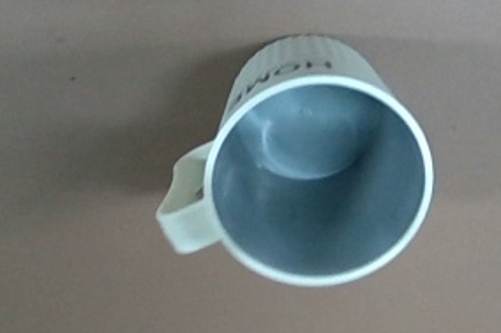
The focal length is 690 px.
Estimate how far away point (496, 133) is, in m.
0.35
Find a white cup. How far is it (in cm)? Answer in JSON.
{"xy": [313, 177], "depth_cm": 35.2}
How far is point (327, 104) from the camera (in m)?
0.34
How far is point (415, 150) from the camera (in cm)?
26.1
